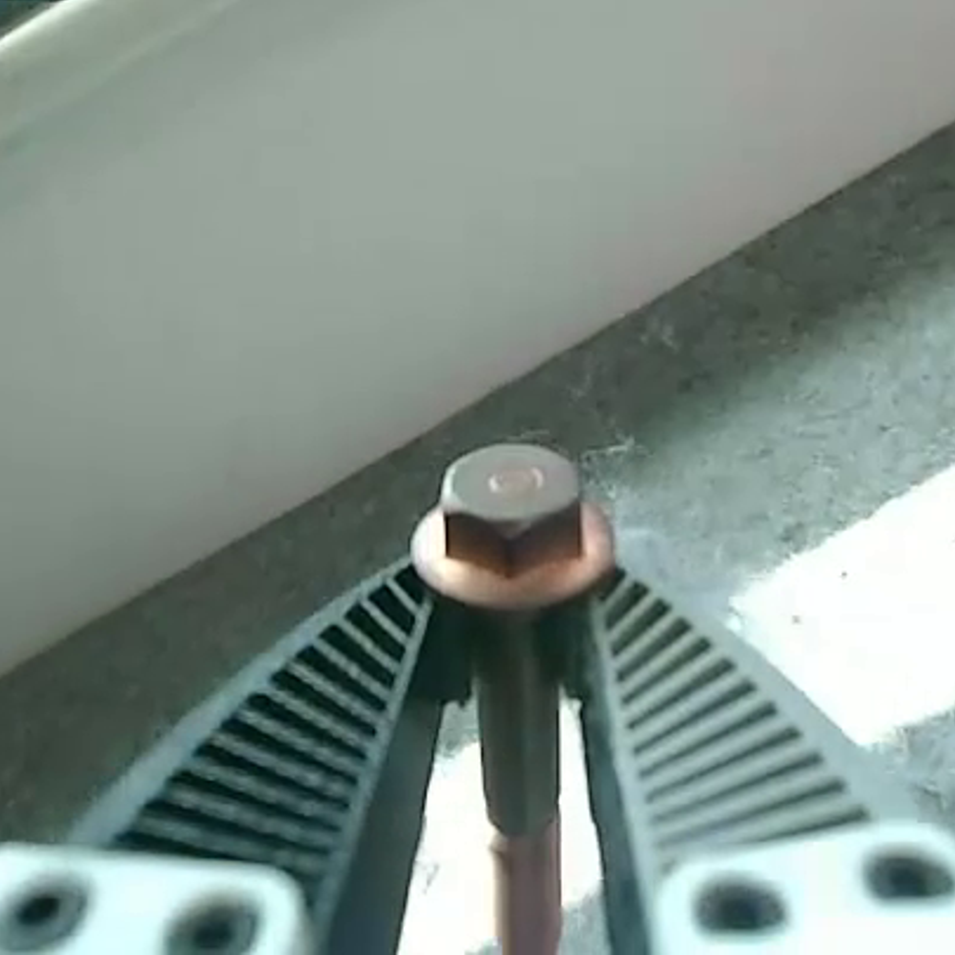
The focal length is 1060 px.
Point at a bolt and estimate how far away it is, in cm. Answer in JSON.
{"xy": [510, 496], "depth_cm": 11.8}
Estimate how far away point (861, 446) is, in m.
0.444
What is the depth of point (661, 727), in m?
0.094
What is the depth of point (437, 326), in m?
0.533
